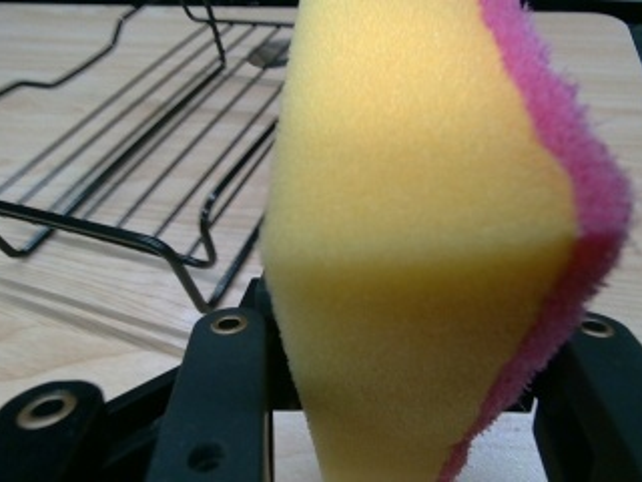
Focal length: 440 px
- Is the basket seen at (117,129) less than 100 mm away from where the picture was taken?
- no
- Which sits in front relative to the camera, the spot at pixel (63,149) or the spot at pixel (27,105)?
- the spot at pixel (63,149)
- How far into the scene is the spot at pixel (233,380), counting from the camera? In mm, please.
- approx. 64 mm
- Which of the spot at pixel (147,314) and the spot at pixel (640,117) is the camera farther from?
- the spot at pixel (640,117)
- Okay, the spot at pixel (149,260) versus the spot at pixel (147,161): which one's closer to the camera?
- the spot at pixel (149,260)
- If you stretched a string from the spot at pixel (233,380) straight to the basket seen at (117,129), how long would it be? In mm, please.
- approx. 273 mm
